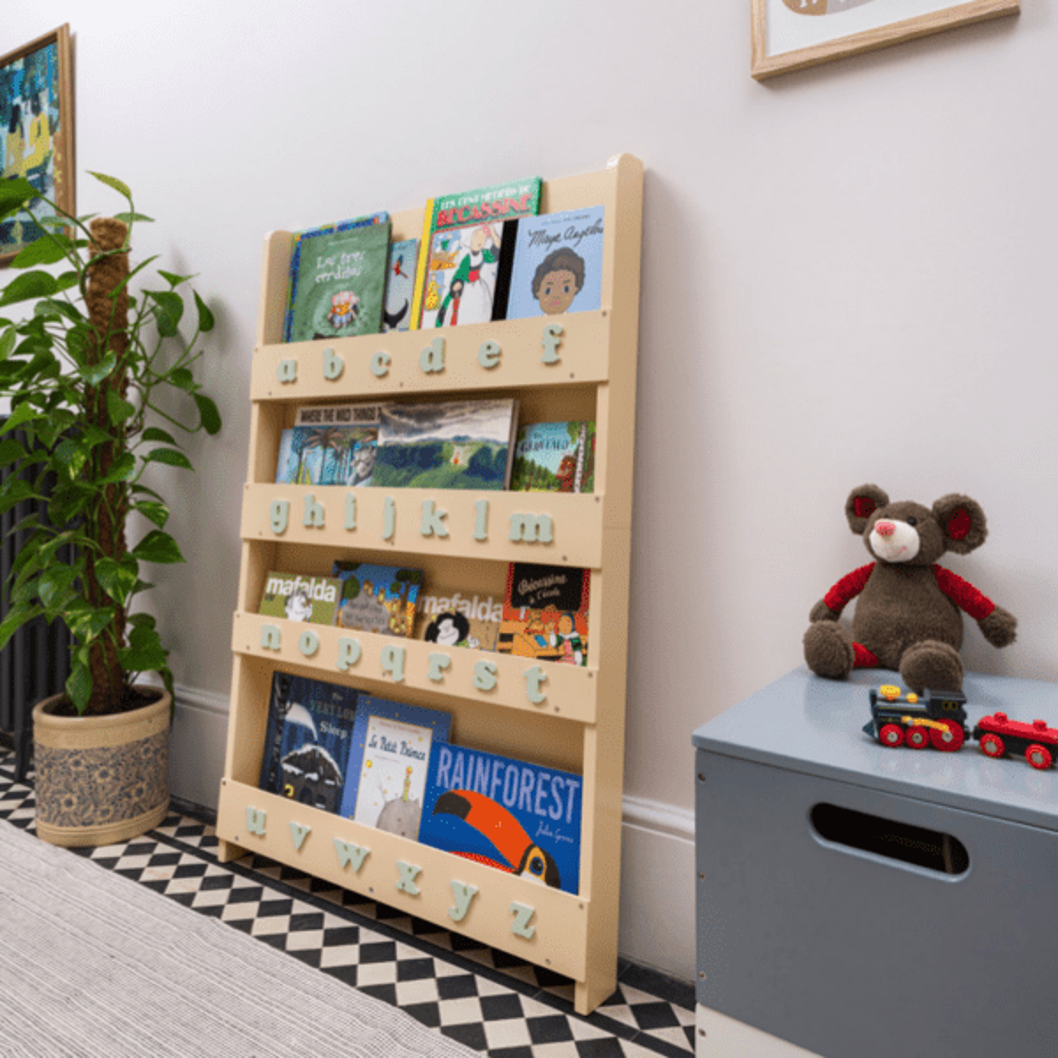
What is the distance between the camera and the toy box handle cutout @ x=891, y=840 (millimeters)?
1036 mm from the camera.
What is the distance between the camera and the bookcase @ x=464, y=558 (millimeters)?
1604 mm from the camera.
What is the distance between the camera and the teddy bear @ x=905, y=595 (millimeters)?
1231 mm from the camera.
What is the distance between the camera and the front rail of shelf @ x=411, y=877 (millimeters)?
1513 mm from the camera.
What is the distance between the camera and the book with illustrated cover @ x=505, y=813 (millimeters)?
1501 mm from the camera.
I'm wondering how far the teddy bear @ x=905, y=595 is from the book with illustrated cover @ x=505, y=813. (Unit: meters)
That's roughly 0.654 m.
